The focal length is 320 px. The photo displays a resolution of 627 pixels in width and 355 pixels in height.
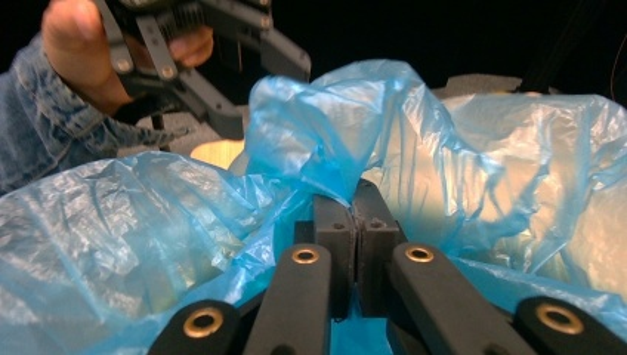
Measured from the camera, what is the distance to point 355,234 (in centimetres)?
8.5

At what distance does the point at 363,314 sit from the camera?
86 millimetres

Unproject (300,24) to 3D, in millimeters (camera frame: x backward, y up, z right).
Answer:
(-1106, 527, -41)

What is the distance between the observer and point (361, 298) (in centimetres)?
8.5

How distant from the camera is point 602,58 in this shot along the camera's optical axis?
1185 mm

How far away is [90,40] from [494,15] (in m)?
1.423

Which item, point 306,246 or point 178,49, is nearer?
point 306,246

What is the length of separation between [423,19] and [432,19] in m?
0.036

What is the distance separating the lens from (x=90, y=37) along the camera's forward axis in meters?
0.194

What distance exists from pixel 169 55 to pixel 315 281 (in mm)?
164

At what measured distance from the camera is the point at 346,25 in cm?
114.7

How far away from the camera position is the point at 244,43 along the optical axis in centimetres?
21.4

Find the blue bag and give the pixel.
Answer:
[326, 139]

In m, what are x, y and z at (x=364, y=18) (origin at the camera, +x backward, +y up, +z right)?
(-1.141, 0.565, 0.184)

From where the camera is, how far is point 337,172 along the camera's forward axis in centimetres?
11.5

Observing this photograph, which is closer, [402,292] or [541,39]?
[402,292]

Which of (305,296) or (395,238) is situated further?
(395,238)

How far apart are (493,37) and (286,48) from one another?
4.627 feet
